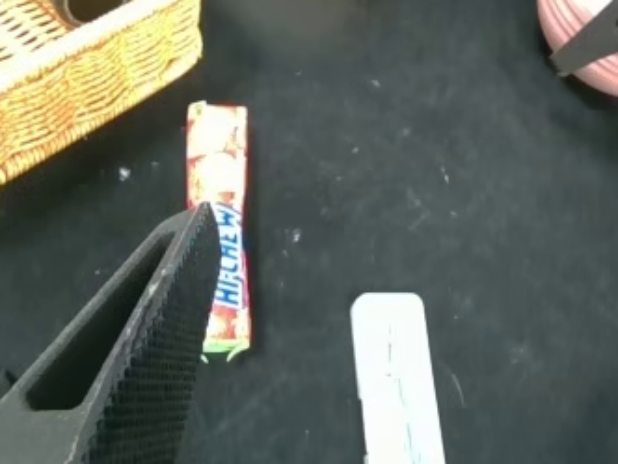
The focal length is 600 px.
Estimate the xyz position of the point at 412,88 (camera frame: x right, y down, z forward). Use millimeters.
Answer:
(66, -91, 375)

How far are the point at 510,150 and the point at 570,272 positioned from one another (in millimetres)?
87

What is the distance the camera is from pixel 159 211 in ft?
1.013

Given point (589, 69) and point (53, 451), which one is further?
point (589, 69)

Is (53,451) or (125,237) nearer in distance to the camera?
(53,451)

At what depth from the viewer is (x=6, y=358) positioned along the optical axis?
26.9 cm

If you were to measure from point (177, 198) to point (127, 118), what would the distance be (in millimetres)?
52

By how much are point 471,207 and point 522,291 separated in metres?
0.057

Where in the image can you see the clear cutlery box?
[403,427]

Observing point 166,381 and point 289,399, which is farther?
point 289,399

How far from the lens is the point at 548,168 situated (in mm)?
370

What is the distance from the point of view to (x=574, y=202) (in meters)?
0.363

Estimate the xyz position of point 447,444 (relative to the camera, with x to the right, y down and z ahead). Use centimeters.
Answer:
(6.7, 10.3, 28.4)

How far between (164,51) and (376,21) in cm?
14.5

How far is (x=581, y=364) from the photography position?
0.316m

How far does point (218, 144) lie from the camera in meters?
0.309

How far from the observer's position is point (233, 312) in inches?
10.86

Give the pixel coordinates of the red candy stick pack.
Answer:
(228, 228)

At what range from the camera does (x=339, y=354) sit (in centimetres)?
29.4
